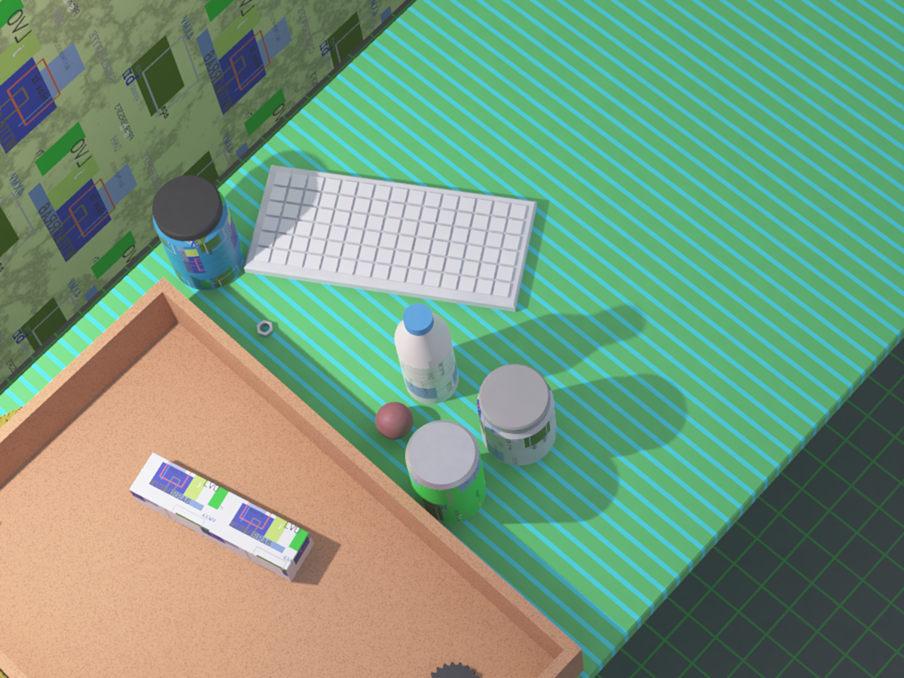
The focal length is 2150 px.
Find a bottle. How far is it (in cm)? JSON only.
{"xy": [426, 355], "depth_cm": 216.5}
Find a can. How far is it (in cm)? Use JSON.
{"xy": [446, 471], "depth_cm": 212.0}
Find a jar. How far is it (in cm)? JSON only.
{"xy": [197, 232], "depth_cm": 223.1}
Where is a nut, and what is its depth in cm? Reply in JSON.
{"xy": [267, 333], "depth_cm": 231.1}
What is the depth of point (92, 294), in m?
3.028
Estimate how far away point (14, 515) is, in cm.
225.1
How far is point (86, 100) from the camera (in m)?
2.704
